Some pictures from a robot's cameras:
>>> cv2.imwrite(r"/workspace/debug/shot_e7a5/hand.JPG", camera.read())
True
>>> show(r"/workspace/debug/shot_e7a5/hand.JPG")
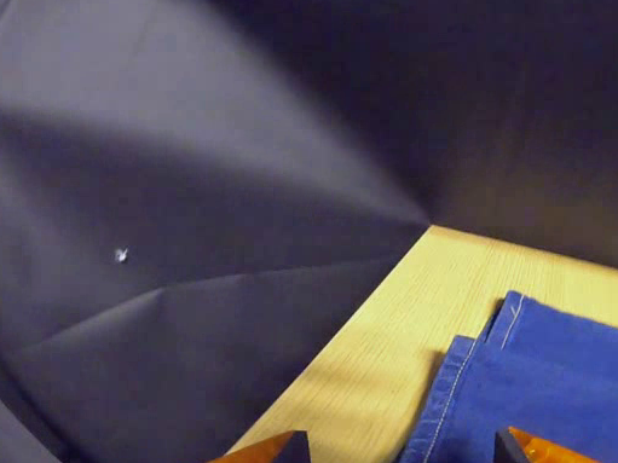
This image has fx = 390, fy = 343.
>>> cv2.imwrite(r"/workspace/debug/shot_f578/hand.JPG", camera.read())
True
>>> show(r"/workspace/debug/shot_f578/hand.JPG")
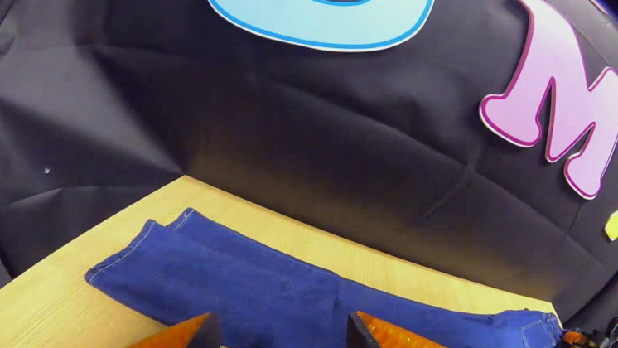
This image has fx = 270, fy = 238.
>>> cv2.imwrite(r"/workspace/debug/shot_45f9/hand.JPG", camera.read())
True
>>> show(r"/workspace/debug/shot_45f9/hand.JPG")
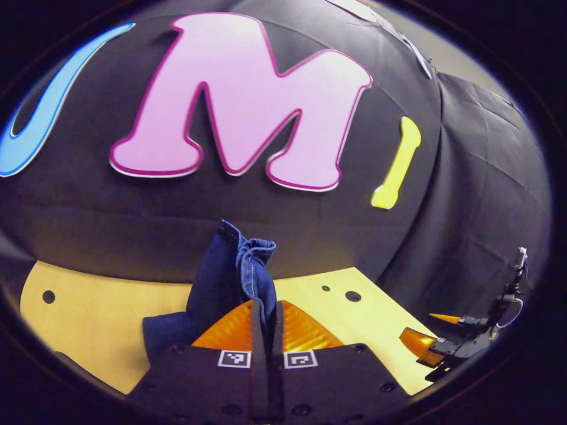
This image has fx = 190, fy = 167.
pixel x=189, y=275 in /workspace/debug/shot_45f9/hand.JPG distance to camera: 328 millimetres
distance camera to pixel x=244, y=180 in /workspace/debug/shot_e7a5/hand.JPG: 348 millimetres
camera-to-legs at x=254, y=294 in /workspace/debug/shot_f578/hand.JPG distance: 306 millimetres
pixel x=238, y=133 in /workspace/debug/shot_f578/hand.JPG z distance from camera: 417 millimetres
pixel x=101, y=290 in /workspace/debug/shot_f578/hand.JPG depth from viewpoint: 210 millimetres
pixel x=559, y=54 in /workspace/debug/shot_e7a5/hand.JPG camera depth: 198 millimetres
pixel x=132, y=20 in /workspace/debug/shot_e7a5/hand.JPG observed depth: 281 millimetres
